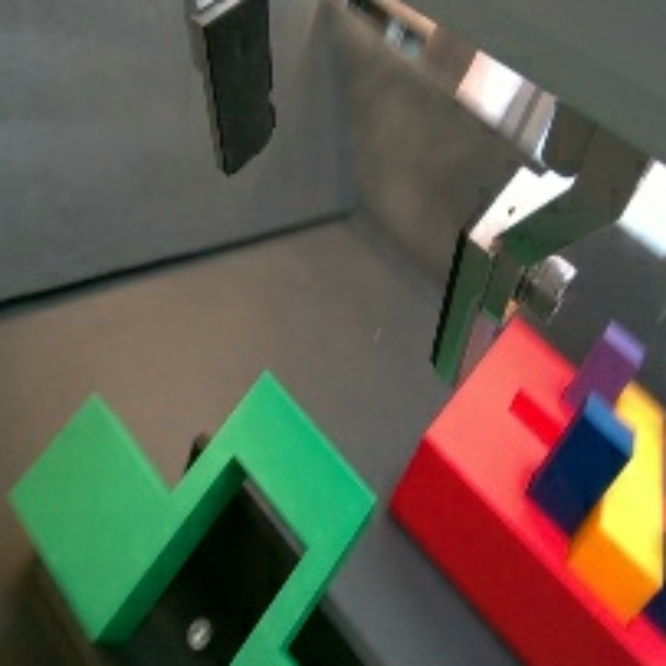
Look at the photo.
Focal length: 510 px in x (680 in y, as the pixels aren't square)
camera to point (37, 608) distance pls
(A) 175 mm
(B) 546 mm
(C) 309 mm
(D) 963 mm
A
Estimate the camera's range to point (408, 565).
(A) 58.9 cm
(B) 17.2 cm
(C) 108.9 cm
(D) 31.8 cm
D
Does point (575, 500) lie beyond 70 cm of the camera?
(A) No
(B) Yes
A
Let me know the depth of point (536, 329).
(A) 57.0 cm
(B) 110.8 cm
A
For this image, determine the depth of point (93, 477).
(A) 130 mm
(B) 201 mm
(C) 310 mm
B
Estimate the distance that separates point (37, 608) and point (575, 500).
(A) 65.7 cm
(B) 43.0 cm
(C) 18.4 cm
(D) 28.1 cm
D
